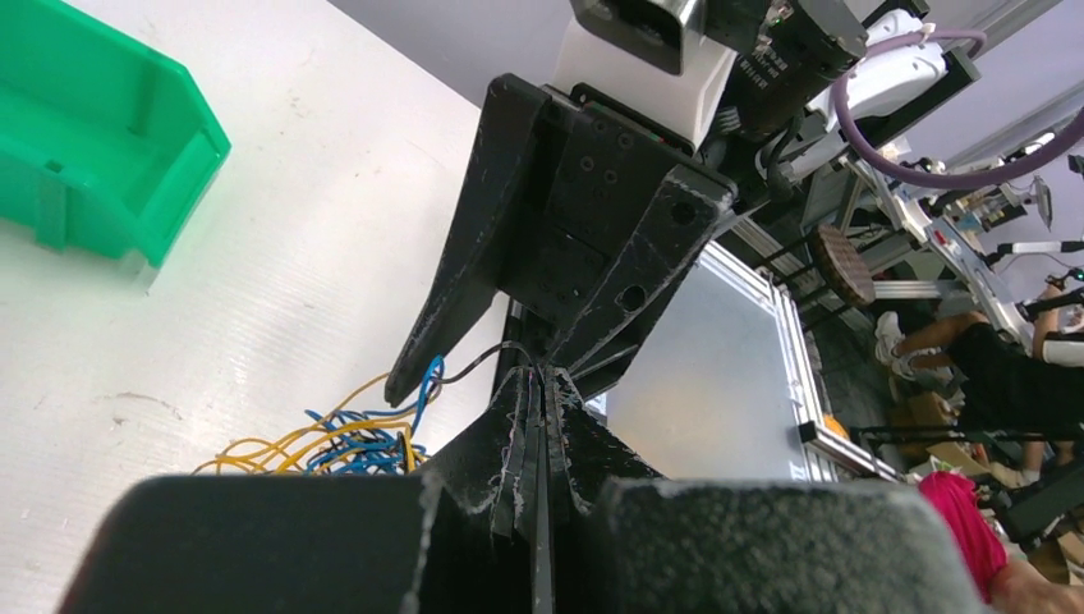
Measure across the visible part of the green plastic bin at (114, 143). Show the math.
Real span ≈ 13.1 cm
Opposite edges: (34, 229), (133, 39)
Span in the image = √((133 - 34)² + (229 - 39)²) = 214 px
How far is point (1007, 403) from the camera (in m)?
2.481
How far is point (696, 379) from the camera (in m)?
0.705
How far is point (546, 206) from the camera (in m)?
0.212
